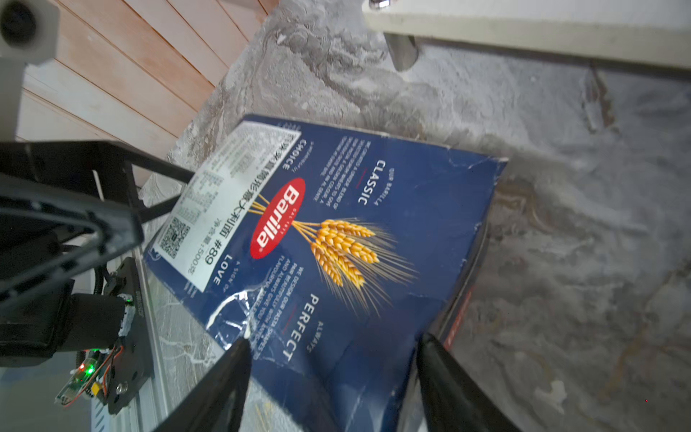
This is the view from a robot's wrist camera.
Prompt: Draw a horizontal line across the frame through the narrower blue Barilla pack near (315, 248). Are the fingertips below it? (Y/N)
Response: Y

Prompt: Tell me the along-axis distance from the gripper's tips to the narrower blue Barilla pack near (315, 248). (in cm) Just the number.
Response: 4.5

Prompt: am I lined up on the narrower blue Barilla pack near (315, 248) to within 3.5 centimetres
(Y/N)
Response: Y

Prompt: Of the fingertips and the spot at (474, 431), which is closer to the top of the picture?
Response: the fingertips

